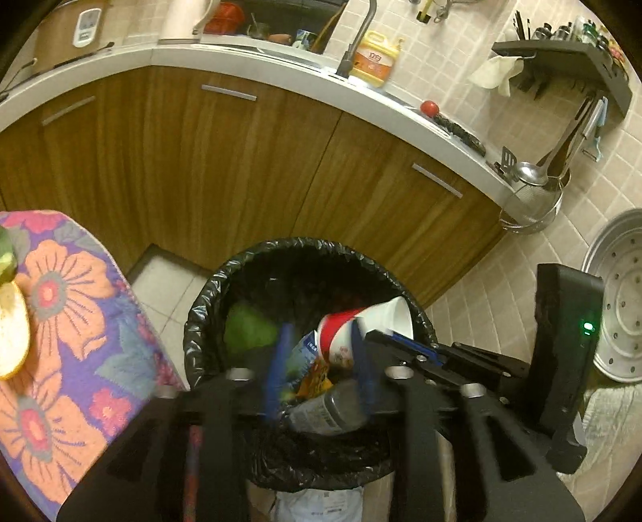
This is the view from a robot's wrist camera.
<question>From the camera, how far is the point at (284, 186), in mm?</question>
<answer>Approx. 564 millimetres</answer>
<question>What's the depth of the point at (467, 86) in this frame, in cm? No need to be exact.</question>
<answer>Approx. 57 centimetres</answer>
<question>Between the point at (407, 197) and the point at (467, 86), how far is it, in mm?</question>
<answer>Approx. 567 millimetres</answer>
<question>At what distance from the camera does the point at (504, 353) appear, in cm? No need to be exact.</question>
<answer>Approx. 41 centimetres</answer>
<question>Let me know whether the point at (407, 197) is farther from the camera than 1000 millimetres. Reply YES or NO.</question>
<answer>NO</answer>
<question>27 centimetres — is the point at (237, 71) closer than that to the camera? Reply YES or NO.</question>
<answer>NO</answer>
